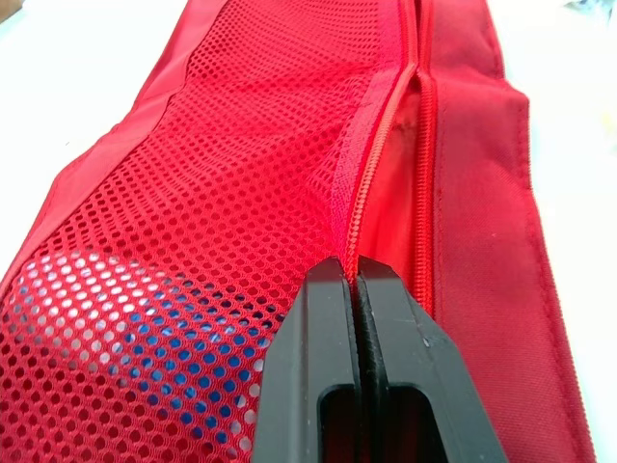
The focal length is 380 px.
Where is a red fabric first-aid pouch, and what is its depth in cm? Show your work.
Position in the image: (294, 134)
Edge pixels: (29, 231), (539, 230)
Span in the image = sqrt((539 - 29)^2 + (231 - 230)^2) = 510 px
Physical span ≈ 18.3 cm
Depth = focal length * physical span / span in the image = 380 * 18.3 / 510 = 13.6 cm
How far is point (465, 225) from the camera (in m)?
0.12
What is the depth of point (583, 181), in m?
0.13
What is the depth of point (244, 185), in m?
0.13
